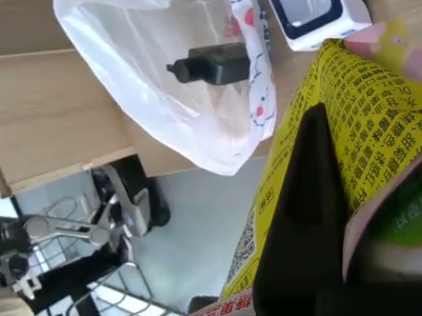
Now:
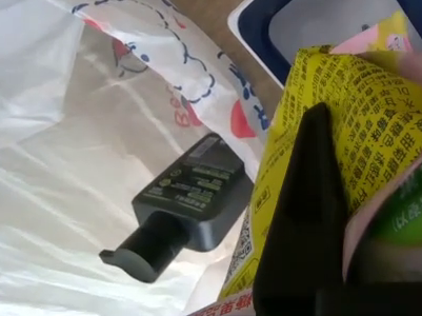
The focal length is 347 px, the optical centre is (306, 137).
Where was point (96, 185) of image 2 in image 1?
[170, 53]
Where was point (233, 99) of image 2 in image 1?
[250, 7]
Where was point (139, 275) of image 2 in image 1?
[182, 77]
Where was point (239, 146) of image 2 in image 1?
[246, 29]
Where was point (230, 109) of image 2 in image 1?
[248, 11]
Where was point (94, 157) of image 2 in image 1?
[174, 38]
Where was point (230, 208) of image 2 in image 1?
[234, 70]
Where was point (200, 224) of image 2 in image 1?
[217, 66]
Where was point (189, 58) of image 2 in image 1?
out of view
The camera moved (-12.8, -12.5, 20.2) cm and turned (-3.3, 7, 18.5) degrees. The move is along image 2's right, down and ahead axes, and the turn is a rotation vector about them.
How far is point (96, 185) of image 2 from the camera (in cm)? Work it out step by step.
Same point in image 1: (170, 53)
Lens distortion: small
Without the rotation = (170, 53) rotated by (3.3, -7, -18.5) degrees = (92, 84)
Parallax in y = 84 - 185 = -101 px
Pixels from centre = 84 - 137 = -53 px
Depth = (focal length * move down - pixels from centre * move ahead) / parallax = (347 * (-12.5) - (-53) * 20.2) / (-101) = (-4337.5 - (-1070.6)) / (-101) = -3266.9 / (-101) = 32.3 cm
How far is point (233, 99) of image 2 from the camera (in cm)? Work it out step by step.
Same point in image 1: (250, 7)
Lens distortion: small
Without the rotation = (250, 7) rotated by (3.3, -7, -18.5) degrees = (160, 12)
Parallax in y = 12 - 99 = -87 px
Pixels from centre = 12 - 137 = -125 px
Depth = (focal length * move down - pixels from centre * move ahead) / parallax = (347 * (-12.5) - (-125) * 20.2) / (-87) = (-4337.5 - (-2525)) / (-87) = -1812.5 / (-87) = 20.8 cm
